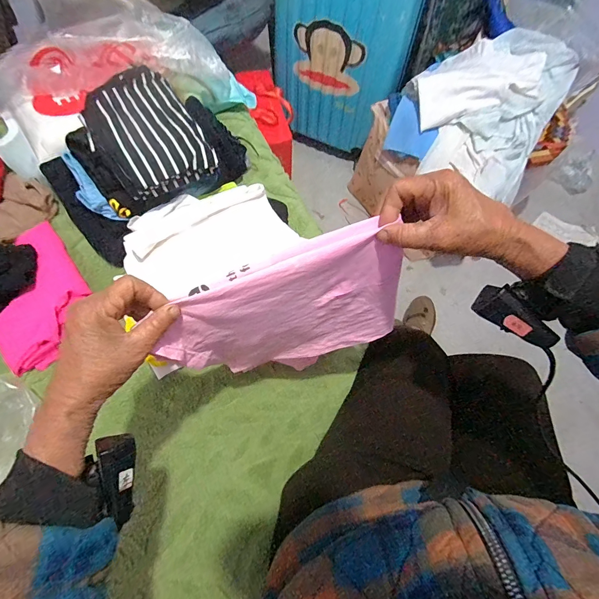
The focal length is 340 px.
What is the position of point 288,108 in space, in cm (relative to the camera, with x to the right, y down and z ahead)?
(-3.8, -64.0, 114.1)

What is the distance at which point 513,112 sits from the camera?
2.681 feet

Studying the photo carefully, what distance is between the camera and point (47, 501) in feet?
0.772

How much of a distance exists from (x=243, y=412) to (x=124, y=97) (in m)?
0.554

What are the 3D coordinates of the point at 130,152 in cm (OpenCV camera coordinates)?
(-25.4, -22.1, 51.2)

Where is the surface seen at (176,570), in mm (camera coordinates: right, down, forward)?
(-161, 356, 447)

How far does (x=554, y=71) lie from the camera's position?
82.9cm

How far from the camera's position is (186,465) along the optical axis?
1.649 ft

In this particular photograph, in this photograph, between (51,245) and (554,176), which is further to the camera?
(554,176)

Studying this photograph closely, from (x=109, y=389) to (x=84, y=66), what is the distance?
0.677m

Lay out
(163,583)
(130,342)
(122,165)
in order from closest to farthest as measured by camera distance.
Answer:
1. (130,342)
2. (163,583)
3. (122,165)

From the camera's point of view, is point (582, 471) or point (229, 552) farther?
point (582, 471)

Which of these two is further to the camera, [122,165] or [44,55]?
[44,55]

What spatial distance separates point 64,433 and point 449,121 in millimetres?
981

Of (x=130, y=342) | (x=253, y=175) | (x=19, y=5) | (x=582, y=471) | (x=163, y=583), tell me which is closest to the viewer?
(x=130, y=342)

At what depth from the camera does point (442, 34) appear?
3.797 feet

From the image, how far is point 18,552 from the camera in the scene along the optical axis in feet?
0.691

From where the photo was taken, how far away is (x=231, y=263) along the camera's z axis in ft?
1.857

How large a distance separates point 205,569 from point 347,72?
1.227m

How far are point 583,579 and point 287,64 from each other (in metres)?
1.306

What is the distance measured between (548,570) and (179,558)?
1.484 ft

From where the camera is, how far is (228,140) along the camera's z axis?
26.73 inches

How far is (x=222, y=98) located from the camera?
2.521ft
